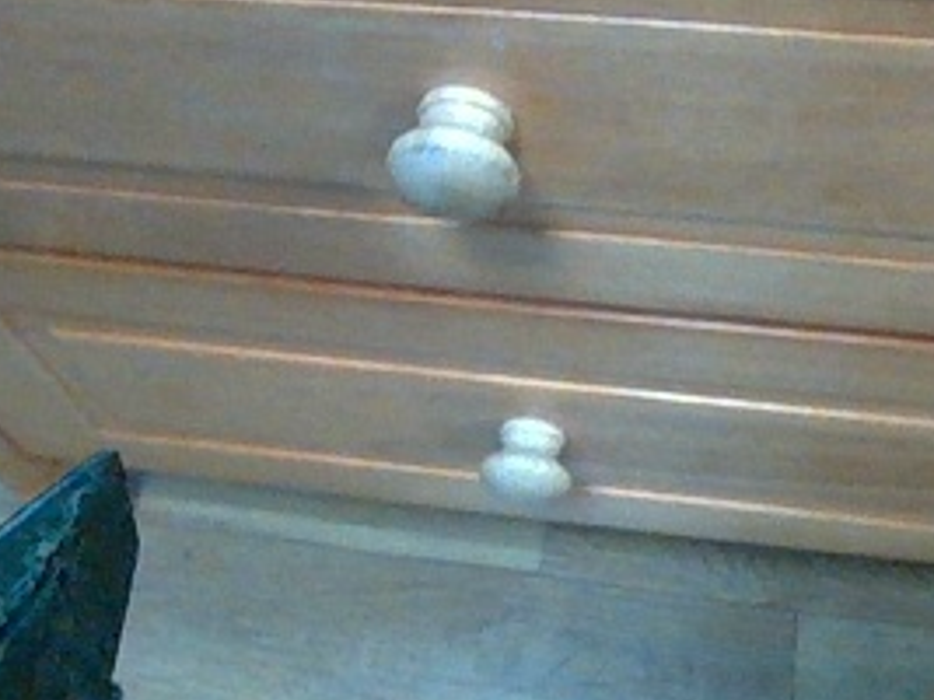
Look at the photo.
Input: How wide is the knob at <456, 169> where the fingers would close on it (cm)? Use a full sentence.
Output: The physical width of the knob at <456, 169> comes out to 2.3 cm.
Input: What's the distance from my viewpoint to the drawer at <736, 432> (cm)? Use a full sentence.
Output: Relative to the camera, the drawer at <736, 432> sits at a depth of 37.4 cm.
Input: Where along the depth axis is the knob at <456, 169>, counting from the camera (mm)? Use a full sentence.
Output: The knob at <456, 169> has a depth from the camera of 254 mm.
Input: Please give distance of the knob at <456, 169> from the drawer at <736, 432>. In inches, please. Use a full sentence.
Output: Measured in 3D, the distance from the knob at <456, 169> to the drawer at <736, 432> is 6.1 in.
